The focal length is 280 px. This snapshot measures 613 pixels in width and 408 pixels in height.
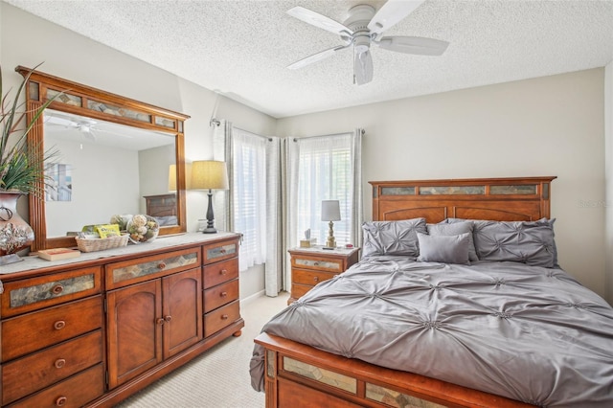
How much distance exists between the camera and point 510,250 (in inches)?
98.5

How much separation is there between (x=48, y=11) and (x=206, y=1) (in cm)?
111

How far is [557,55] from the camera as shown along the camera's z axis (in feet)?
8.11

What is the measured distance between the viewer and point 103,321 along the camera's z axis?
179cm

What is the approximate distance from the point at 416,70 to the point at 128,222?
9.96 feet

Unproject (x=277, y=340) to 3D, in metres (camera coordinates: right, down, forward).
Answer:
(-0.16, 0.76, 1.54)

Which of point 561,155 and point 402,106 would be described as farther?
point 402,106

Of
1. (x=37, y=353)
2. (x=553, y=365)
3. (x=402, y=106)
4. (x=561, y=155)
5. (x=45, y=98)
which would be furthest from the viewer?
(x=402, y=106)

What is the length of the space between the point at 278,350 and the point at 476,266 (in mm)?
1840

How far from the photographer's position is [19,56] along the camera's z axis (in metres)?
1.84

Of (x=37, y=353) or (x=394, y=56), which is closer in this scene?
(x=37, y=353)

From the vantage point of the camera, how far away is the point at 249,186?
3742mm

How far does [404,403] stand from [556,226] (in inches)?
113

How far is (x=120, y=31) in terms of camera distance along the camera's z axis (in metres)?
2.07

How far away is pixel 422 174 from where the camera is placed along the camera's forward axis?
136 inches

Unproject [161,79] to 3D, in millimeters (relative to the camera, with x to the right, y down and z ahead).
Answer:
(-1417, -1211, 2697)

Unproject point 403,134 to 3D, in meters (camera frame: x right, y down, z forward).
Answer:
(1.26, -0.90, 3.57)

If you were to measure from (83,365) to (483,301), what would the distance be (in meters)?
2.44

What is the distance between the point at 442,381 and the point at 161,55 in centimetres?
302

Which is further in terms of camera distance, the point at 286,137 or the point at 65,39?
the point at 286,137

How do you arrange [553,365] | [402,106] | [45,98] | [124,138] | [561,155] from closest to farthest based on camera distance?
[553,365]
[45,98]
[124,138]
[561,155]
[402,106]

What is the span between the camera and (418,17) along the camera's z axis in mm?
1936

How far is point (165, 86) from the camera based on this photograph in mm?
2738
